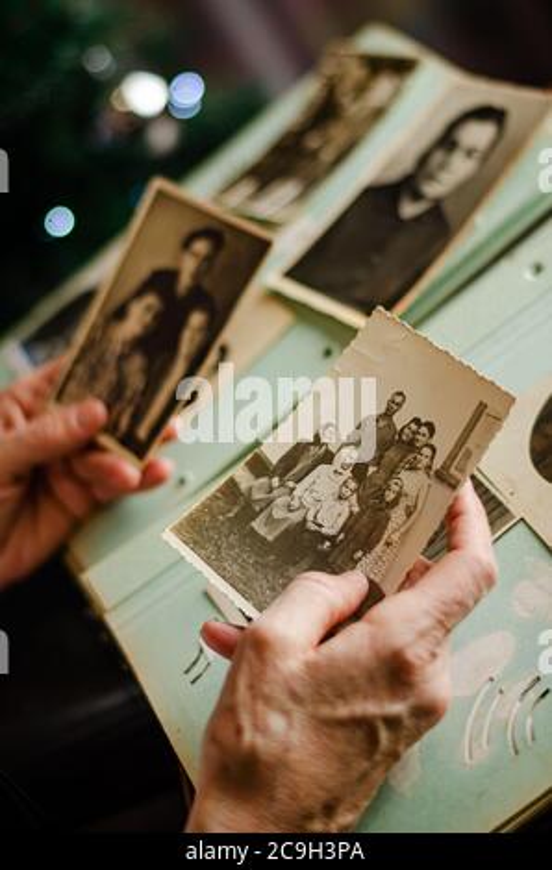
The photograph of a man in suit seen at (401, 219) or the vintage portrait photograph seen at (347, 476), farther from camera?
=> That's the photograph of a man in suit.
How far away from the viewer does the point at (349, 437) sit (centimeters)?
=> I'd say 43.2 cm.
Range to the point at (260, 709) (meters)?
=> Close to 0.390 m.
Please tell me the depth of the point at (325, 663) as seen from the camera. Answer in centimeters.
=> 38.7 cm, roughly.
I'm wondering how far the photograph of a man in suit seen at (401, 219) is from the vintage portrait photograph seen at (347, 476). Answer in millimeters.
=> It comes to 165 mm.
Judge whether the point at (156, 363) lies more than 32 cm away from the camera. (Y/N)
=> Y
